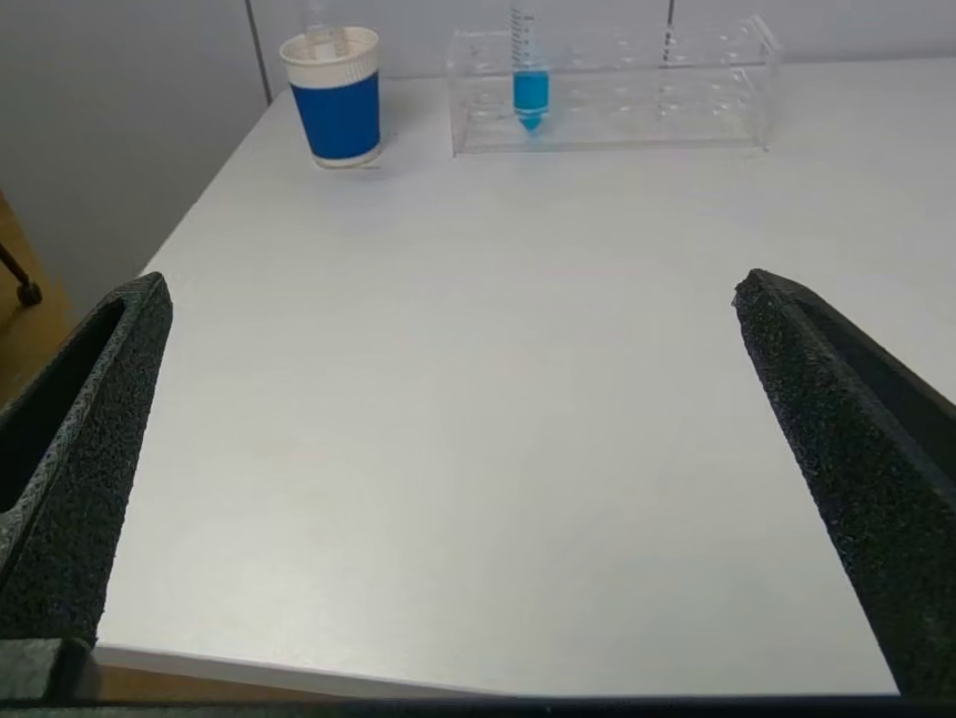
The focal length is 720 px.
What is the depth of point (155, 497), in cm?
34.2
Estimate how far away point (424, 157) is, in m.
0.606
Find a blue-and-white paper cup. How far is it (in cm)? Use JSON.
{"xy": [334, 83], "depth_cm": 55.2}
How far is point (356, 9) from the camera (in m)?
0.711
